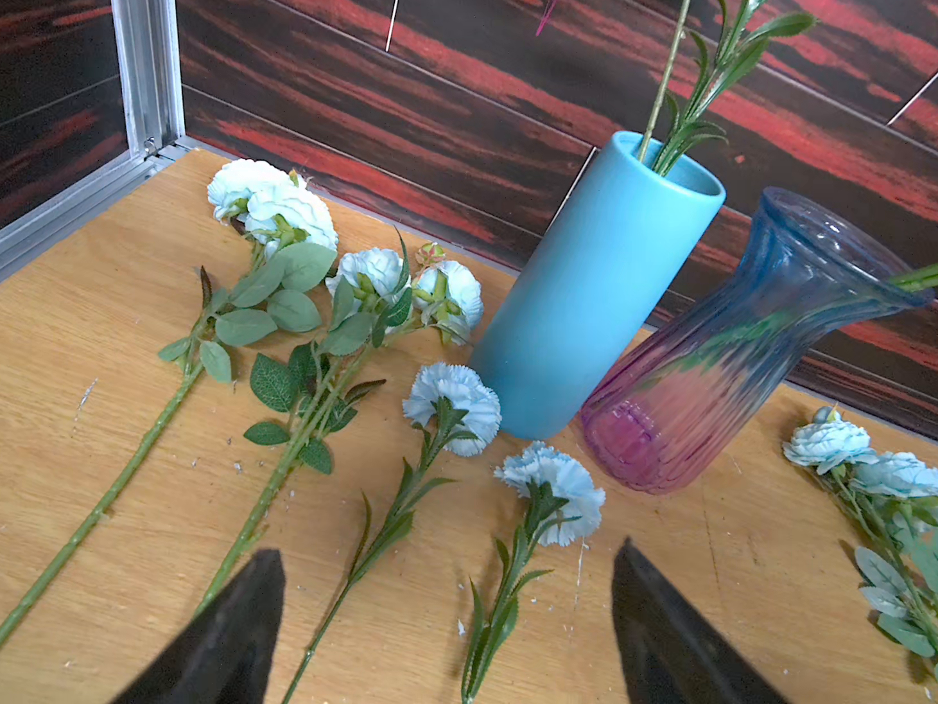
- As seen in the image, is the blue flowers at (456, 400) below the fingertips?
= No.
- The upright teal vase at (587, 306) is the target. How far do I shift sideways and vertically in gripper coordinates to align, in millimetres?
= right by 94, down by 25
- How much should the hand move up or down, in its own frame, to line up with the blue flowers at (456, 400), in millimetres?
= down by 94
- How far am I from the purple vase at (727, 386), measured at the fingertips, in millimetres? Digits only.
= 275
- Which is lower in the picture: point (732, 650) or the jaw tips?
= Point (732, 650).
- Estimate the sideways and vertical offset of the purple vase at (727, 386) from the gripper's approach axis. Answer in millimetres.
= right by 194, down by 78
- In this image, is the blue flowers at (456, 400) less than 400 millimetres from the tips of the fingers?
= Yes.
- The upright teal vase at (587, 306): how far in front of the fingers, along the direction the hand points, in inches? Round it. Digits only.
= 7
